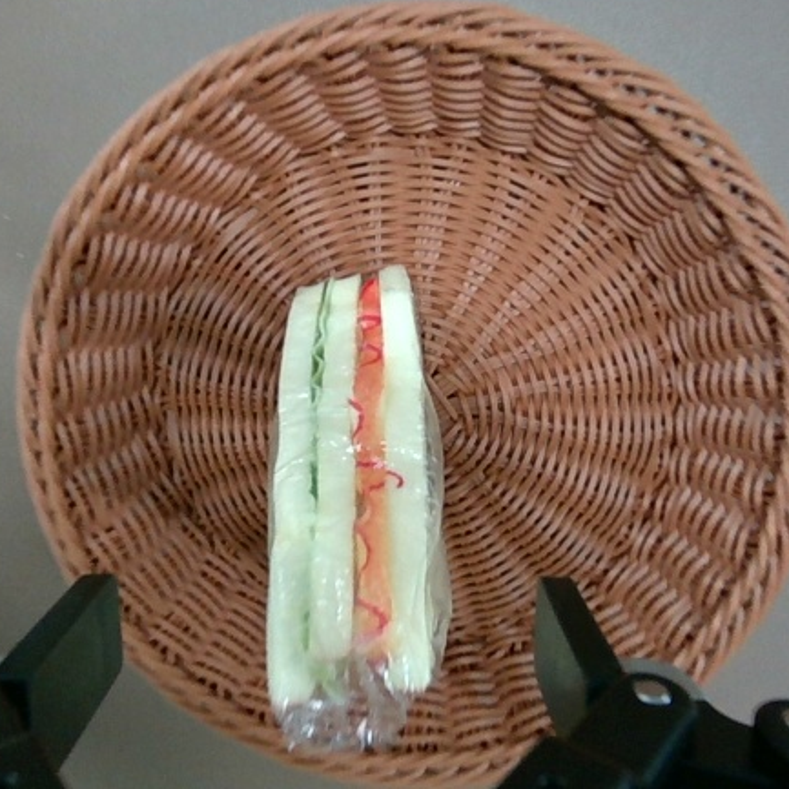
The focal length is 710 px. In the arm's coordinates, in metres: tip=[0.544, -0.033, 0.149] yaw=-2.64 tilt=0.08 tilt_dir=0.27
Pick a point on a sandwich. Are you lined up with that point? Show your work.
Sandwich: at (354, 496)
Spot straight below the gripper: (358, 507)
Error right in the image ≈ -0.002 m
Error up in the image ≈ 0.002 m
Image right, in the arm's axes = (cos(yaw), sin(yaw)) = (cos(-2.64), sin(-2.64)) = (-0.877, -0.481)
Image up, in the arm's axes = (-sin(yaw), cos(yaw)) = (0.481, -0.877)
Move = error right · image right + error up · image up = -0.002 · (-0.877, -0.481) + 0.002 · (0.481, -0.877) = (0.003, -0.001) m
New position = tip + move = (0.544, -0.033) + (0.003, -0.001) = (0.547, -0.034) m
Distance to move = √(0.003² + (-0.001)²) = 0.003 m
Lined up (within 0.02 m)? 0.003 < 0.02, so yes
